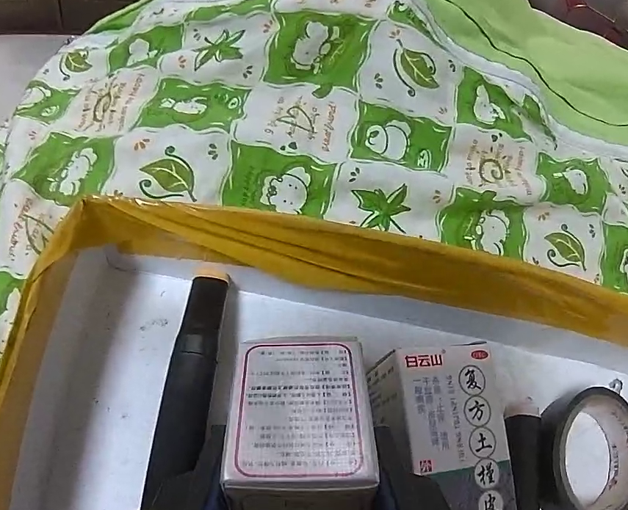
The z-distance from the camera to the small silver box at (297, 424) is 9.8 centimeters.
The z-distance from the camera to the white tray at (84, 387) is 13.3 centimeters.
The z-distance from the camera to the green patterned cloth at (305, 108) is 19.9 centimeters.
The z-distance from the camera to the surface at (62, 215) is 16.3 centimeters.
